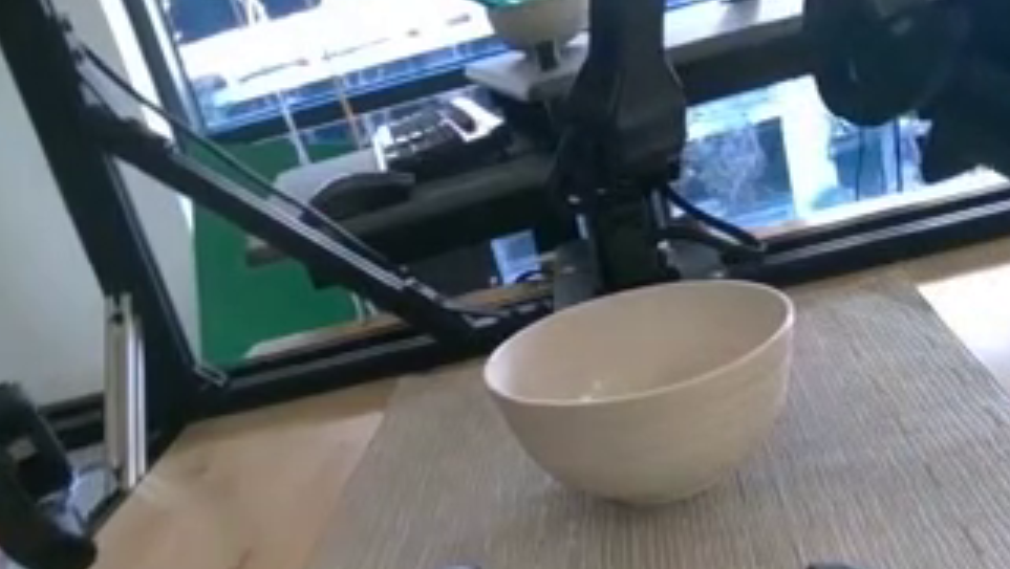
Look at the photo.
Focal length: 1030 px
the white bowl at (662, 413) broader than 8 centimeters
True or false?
true
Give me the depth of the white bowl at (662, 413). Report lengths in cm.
43.3 centimeters or so.
